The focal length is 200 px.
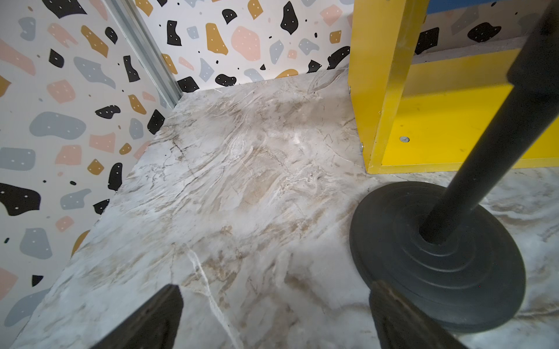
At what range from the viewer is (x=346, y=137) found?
0.840ft

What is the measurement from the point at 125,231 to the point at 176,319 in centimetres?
19.5

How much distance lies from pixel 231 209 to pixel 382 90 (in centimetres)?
17.9

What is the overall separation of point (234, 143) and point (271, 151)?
65mm

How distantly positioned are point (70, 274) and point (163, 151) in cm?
18.4

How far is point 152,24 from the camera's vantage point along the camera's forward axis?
1.251ft

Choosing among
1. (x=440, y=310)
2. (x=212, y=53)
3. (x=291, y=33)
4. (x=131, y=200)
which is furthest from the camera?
(x=212, y=53)

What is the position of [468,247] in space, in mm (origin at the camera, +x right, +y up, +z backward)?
(138, -44, -140)

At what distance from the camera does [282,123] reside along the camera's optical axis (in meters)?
0.30

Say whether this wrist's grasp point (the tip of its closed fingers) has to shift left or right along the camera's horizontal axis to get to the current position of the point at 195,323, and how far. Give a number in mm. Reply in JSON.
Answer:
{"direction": "left", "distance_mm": 65}

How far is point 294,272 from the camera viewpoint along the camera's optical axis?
0.17 meters

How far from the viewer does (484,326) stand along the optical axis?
4.47 inches

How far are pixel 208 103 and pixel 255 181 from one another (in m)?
0.24

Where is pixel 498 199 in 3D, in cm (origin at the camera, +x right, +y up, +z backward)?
(19.7, -1.5, -17.3)

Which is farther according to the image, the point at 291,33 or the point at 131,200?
the point at 291,33

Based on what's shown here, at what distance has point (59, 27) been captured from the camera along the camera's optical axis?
0.28 m

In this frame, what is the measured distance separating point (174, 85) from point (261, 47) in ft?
0.73

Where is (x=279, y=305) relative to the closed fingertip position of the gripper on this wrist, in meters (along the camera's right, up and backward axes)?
(0.003, -0.041, -0.059)

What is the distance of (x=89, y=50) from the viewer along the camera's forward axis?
313 millimetres

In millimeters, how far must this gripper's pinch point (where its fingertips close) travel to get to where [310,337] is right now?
73

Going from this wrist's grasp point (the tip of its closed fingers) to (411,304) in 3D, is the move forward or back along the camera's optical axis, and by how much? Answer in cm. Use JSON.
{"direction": "back", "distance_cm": 2.1}

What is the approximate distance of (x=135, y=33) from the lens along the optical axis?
0.37m

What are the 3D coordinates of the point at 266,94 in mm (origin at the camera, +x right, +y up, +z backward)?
(-18, 153, -368)

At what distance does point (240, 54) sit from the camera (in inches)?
16.00

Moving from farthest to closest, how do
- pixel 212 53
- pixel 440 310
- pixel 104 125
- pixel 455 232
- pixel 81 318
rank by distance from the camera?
pixel 212 53, pixel 104 125, pixel 81 318, pixel 455 232, pixel 440 310

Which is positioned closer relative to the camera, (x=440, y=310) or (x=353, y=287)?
(x=440, y=310)

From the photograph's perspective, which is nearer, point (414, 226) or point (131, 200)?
point (414, 226)
